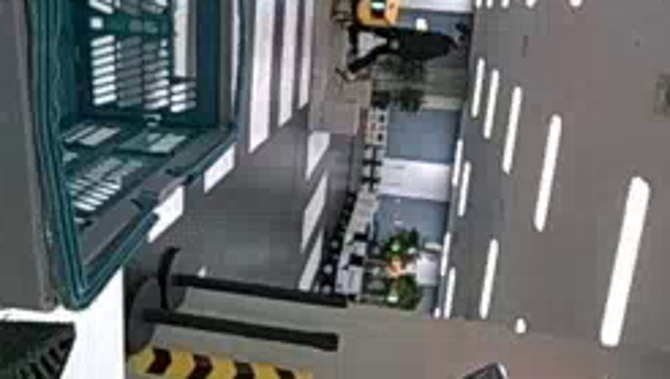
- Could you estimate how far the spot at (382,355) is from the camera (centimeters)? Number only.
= 285.9
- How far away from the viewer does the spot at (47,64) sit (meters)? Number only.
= 0.234
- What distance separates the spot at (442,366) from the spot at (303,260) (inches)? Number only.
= 182.4
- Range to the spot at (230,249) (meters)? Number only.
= 3.998
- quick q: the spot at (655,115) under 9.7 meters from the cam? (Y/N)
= Y
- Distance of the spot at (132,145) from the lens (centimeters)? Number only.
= 48.4
